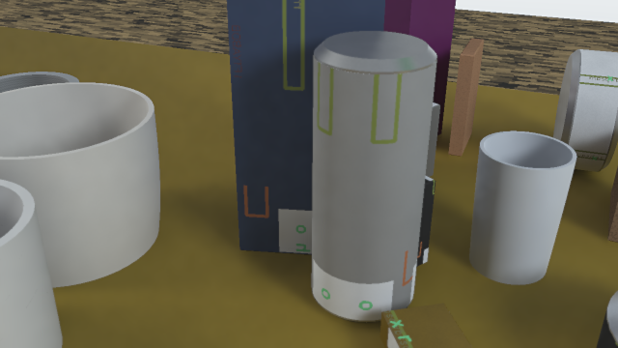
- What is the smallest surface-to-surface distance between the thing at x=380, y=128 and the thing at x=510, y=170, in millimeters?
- 40mm
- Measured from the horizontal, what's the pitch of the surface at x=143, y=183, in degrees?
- 88°
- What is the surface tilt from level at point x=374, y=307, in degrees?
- 90°
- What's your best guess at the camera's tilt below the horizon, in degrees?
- 27°
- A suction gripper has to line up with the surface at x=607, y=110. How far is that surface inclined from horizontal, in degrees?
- 68°
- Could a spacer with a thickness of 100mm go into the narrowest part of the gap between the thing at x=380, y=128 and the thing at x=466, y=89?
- yes
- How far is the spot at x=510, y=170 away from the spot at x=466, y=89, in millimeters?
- 161mm
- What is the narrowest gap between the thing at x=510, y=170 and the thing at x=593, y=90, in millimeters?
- 87mm
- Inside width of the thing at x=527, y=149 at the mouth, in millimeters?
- 44mm
